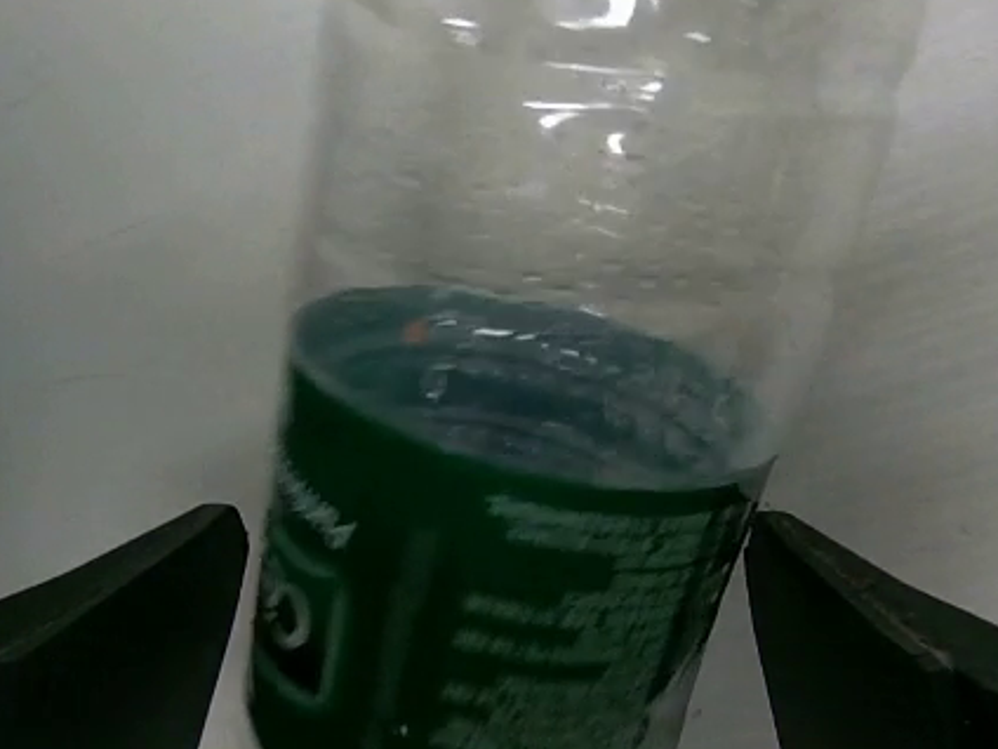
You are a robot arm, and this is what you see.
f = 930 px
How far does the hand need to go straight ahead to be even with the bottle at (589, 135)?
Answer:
About 38 mm along the axis.
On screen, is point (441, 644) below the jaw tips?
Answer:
Yes.
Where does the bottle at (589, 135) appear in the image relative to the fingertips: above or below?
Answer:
In the image, the bottle at (589, 135) is above the fingertips.
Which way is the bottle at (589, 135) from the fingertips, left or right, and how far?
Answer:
Around 15 mm to the right.
